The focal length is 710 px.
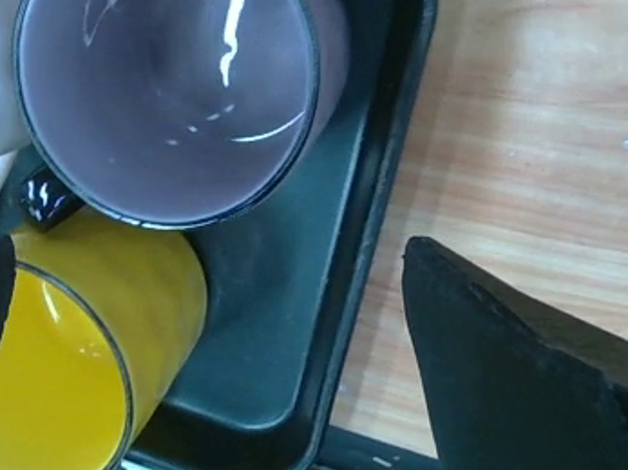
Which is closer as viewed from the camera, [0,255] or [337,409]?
[0,255]

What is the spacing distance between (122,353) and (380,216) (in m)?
0.099

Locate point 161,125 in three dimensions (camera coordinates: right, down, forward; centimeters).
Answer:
(-5.4, -3.9, 24.5)

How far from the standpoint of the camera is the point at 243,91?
262mm

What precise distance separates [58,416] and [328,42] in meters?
0.165

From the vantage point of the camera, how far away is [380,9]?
24.9 centimetres

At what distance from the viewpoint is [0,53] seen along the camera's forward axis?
0.631ft

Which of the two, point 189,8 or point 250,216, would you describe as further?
point 250,216

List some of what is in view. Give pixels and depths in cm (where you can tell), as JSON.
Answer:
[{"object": "lavender-grey mug", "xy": [169, 60], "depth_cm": 25.6}, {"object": "yellow mug", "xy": [67, 367]}]

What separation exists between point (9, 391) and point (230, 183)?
0.122 metres

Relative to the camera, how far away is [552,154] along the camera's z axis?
25.7cm

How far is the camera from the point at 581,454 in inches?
3.18

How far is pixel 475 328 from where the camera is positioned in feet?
0.364

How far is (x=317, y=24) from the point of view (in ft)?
0.592

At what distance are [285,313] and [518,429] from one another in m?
0.204

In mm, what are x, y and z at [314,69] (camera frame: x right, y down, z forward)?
(0, -42, 176)

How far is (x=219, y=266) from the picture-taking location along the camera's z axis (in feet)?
0.967

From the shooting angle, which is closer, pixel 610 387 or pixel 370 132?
pixel 610 387
